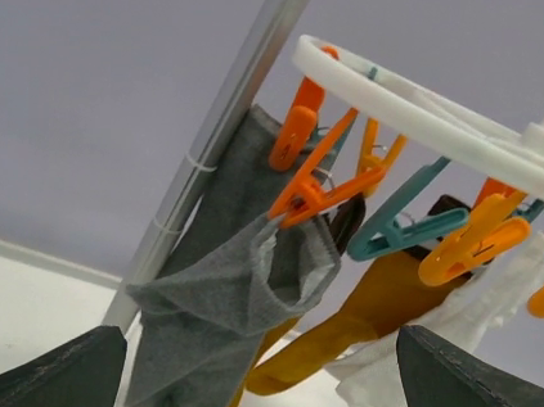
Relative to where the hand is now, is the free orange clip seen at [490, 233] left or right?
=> Right
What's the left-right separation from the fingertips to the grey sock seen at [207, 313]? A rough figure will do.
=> Left 4 centimetres
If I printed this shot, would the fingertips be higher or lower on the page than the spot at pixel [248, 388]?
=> Higher
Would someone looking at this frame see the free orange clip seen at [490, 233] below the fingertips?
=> No
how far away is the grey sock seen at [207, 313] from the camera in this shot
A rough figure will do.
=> Roughly 32 centimetres
